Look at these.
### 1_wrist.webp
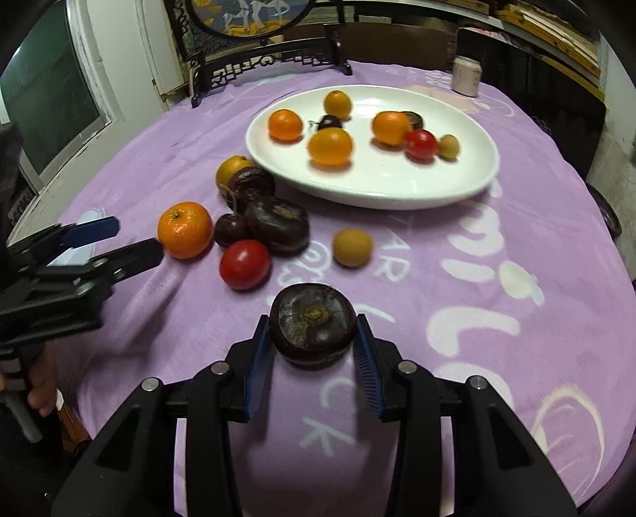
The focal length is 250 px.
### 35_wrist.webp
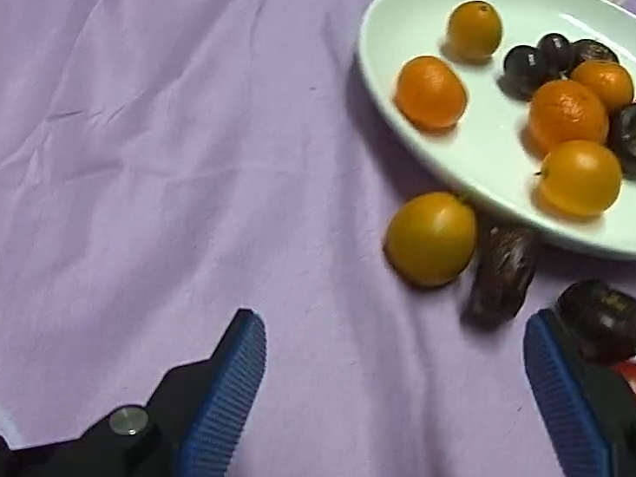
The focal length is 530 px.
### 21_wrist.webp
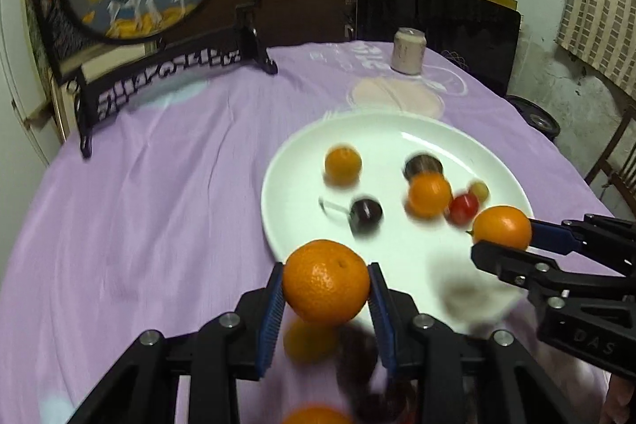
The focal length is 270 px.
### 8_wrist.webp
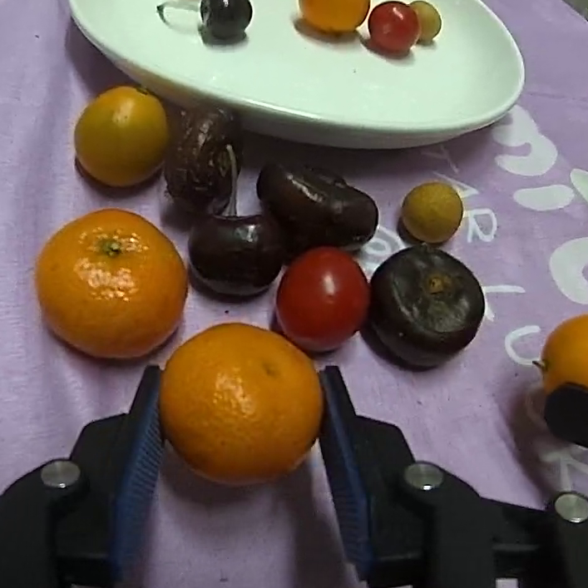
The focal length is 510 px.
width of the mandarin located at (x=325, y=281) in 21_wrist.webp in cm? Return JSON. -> {"result_cm": 3.6}
